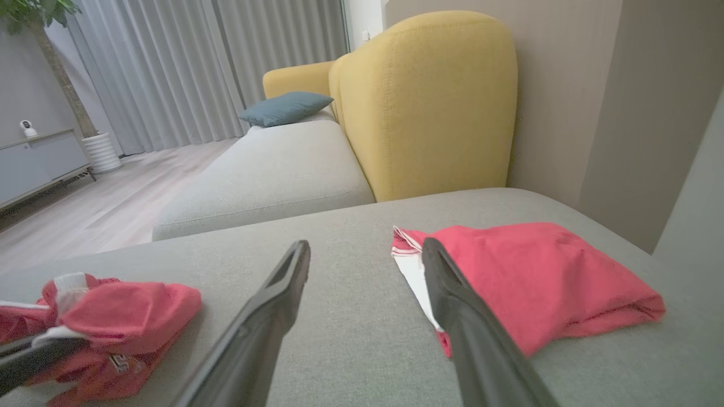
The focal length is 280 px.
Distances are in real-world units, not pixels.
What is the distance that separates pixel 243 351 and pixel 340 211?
44.7 cm

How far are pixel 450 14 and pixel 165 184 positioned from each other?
91.55 inches

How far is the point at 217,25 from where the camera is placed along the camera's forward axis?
3.00 metres

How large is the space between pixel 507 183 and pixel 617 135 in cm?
24.5

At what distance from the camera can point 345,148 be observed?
3.350 ft

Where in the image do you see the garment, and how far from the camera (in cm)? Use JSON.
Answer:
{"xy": [113, 316], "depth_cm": 21.7}

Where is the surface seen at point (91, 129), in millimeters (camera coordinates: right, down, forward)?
(-2732, -979, 2694)

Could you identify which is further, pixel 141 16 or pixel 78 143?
pixel 141 16

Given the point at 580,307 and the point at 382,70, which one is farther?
the point at 382,70

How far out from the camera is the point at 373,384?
221 mm

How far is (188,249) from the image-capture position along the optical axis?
43.9 centimetres

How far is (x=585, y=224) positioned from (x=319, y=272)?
38.7 cm

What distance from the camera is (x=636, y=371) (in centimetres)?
20.2

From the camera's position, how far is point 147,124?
10.972 feet

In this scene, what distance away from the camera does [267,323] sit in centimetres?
7.3

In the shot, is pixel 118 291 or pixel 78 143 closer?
pixel 118 291

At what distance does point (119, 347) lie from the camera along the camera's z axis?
0.21 m

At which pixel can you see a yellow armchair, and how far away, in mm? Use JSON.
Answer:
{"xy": [430, 102], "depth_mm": 544}

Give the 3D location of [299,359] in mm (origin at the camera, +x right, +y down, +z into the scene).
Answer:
(-55, 118, 243)
